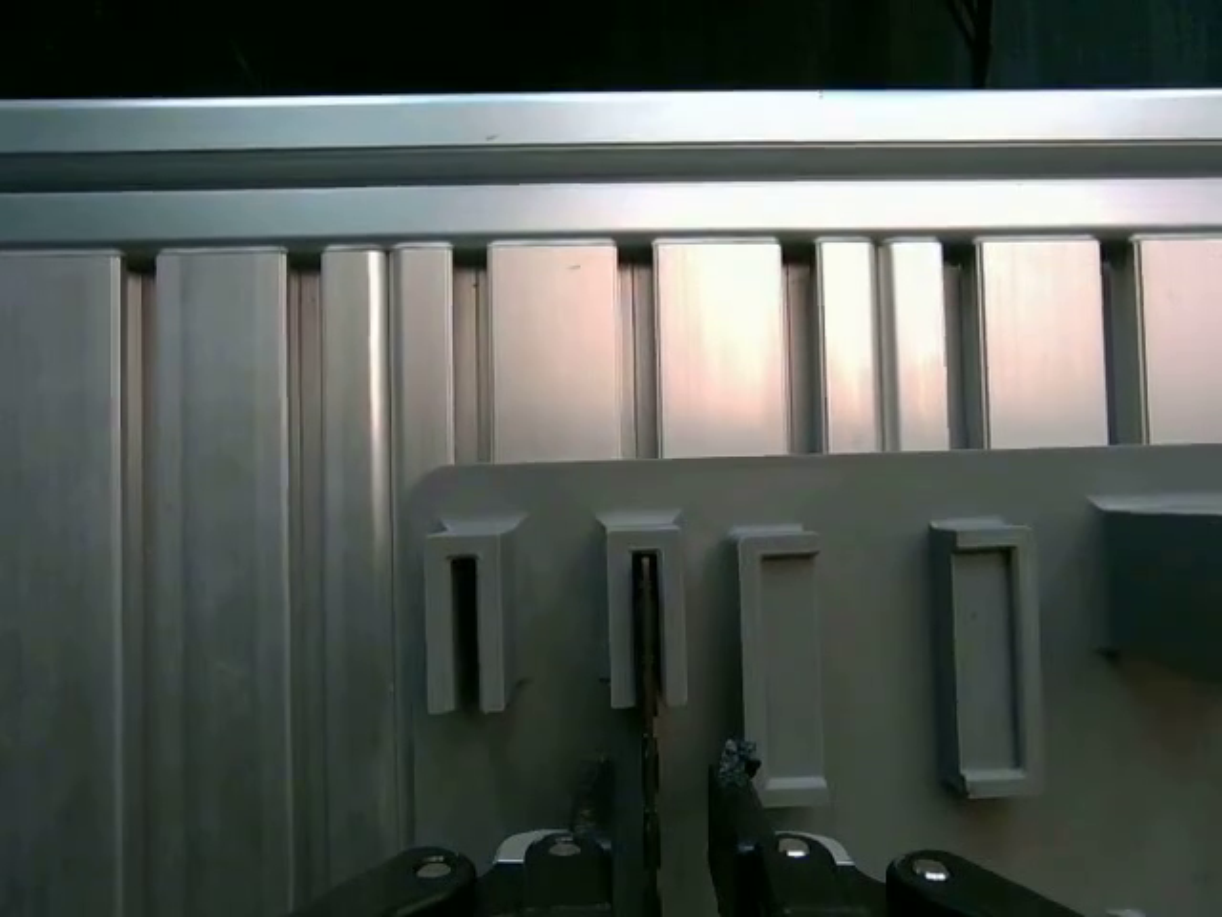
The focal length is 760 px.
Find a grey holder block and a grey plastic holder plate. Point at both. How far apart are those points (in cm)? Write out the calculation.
Grey holder block: at (986, 583), depth ≈ 16.5 cm
Grey plastic holder plate: at (892, 616), depth ≈ 17.3 cm
Offset in the image plane ≈ 2.0 cm
Depth offset = 17.3 - 16.5 = 0.8 cm
Total distance = sqrt(offset in the image plane^2 + depth offset^2) = sqrt(2.0^2 + 0.8^2) = 2.2 cm
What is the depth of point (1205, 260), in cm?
18.5
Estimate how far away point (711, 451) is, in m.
0.18
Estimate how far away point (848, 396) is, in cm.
18.1
